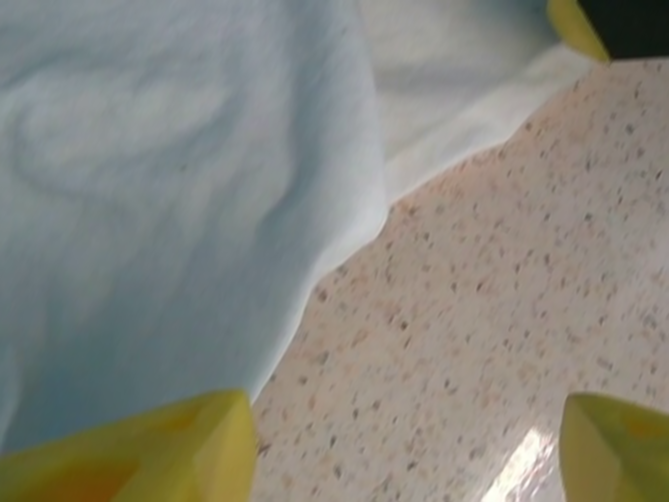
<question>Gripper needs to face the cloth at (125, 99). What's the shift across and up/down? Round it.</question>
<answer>9 cm to the left, 1 cm up</answer>
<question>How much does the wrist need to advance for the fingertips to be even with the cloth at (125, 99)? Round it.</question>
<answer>Approx. 11 cm</answer>
